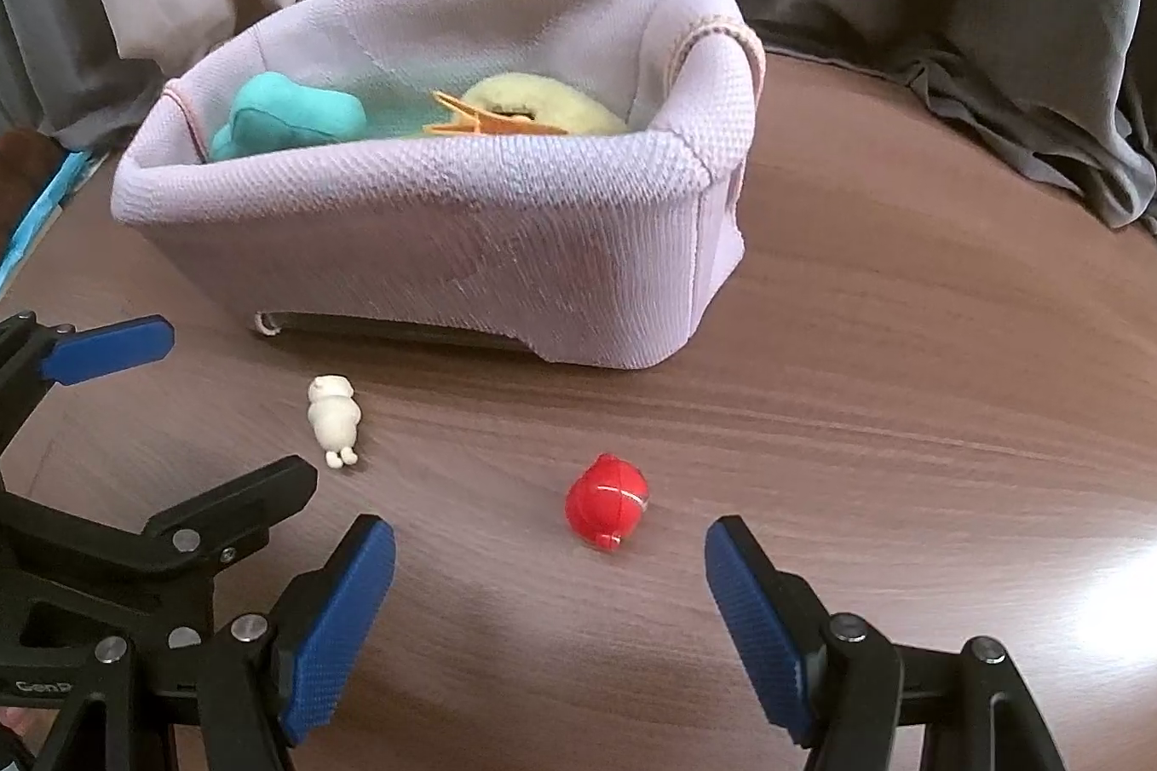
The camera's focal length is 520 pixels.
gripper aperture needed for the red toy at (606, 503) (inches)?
roughly 0.8in
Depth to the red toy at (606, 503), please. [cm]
roughly 13.6cm
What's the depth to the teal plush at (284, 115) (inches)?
roughly 6.5in
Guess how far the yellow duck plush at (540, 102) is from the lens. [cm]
roughly 14.2cm
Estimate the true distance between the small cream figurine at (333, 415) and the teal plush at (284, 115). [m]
roughly 0.118m
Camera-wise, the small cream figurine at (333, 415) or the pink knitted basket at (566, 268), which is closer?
the pink knitted basket
